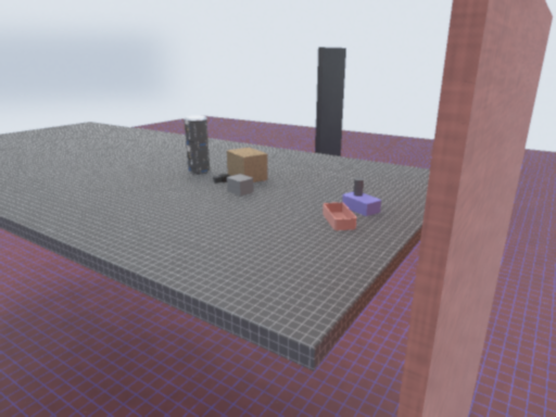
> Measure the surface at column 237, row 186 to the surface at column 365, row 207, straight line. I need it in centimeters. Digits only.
26.5
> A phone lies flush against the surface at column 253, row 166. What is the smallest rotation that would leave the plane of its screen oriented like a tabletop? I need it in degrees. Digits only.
90
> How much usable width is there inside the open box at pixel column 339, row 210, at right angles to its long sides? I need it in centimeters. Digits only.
3.4
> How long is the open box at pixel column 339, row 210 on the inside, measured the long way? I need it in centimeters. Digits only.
7.6
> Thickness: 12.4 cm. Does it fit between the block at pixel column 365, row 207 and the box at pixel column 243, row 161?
Yes
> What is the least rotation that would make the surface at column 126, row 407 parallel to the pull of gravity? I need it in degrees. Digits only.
90
